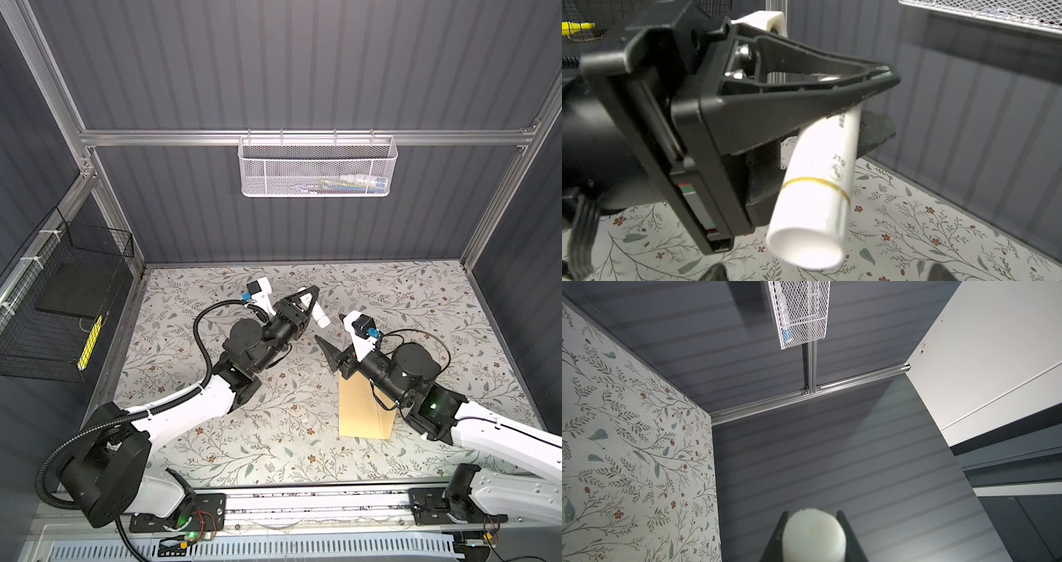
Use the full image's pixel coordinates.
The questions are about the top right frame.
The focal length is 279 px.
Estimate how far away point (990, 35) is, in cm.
48.6
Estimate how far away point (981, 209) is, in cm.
57.7
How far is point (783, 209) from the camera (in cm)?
8.6
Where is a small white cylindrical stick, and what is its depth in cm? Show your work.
Pixel: (816, 196)
Edge pixels: (783, 180), (851, 189)
Apparent size = √((851 - 783)² + (189 - 180)²) = 69 px
Real size ≈ 2.3 cm
Distance from the camera = focal length · real size / apparent size = 279 · 2.3 / 69 = 9.3 cm
